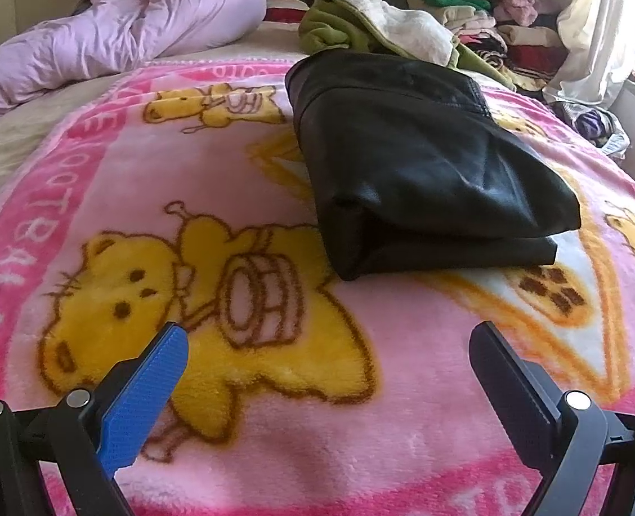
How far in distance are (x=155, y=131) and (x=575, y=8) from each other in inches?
85.66

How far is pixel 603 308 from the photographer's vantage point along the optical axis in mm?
232

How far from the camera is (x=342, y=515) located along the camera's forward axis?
13.1cm

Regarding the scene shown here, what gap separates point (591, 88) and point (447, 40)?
1.174m

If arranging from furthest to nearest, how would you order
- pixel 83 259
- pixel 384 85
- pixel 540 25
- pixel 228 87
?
pixel 540 25 → pixel 228 87 → pixel 384 85 → pixel 83 259

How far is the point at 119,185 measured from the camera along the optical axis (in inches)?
11.42

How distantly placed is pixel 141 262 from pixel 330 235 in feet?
0.452

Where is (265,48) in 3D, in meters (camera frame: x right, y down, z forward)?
(-0.157, -0.615, 0.885)

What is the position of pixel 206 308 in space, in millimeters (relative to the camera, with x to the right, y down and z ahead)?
(-67, 31, 201)

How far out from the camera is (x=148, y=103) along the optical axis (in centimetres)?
41.7

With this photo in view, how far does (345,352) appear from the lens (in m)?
0.188

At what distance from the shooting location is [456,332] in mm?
208

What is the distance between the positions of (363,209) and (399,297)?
6.7 cm

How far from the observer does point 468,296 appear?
234 millimetres

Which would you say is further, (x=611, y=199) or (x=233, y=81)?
(x=233, y=81)

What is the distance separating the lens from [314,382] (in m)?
0.172

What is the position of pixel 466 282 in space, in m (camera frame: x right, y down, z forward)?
(0.111, 0.020, 0.244)

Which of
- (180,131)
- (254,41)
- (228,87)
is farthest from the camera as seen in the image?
(254,41)

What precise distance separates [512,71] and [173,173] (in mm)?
1827

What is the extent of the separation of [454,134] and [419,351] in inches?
6.22

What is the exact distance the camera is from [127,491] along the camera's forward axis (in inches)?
4.68

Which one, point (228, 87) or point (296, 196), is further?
point (228, 87)

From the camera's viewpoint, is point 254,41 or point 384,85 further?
point 254,41
